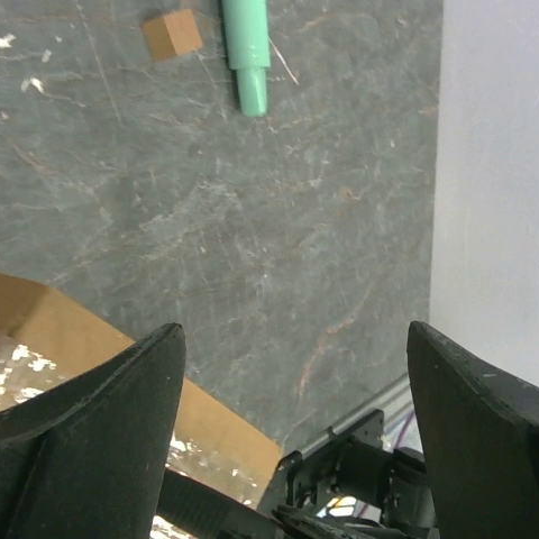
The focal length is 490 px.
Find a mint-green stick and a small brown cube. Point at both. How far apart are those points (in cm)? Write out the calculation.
Mint-green stick: pixel (244, 58), depth ≈ 36.3 cm
Small brown cube: pixel (171, 30), depth ≈ 30.7 cm
Gap across the image ≈ 4.1 cm
Depth gap = 36.3 − 30.7 = 5.6 cm
Total distance = √(gap across the image² + depth gap²) = √(4.1² + 5.6²) = 6.9 cm
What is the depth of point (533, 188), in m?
0.682
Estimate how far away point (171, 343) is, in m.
0.131
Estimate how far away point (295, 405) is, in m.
0.505
